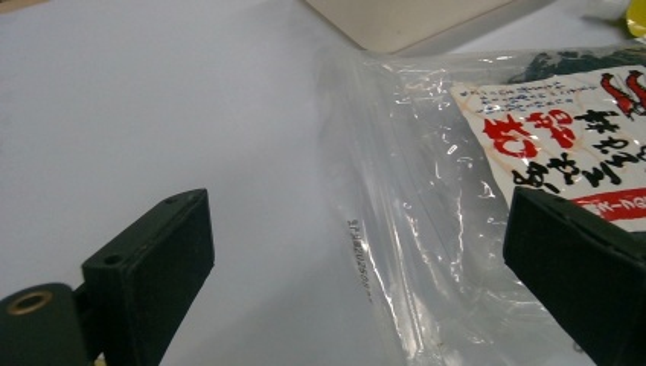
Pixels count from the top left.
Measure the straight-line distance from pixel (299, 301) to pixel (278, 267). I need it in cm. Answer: 1.9 cm
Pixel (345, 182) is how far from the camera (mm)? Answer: 181 mm
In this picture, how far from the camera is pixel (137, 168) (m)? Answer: 0.185 m
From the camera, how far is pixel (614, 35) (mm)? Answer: 260 mm
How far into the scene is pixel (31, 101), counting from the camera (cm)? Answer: 21.5 cm
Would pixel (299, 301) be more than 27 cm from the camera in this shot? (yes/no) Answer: no
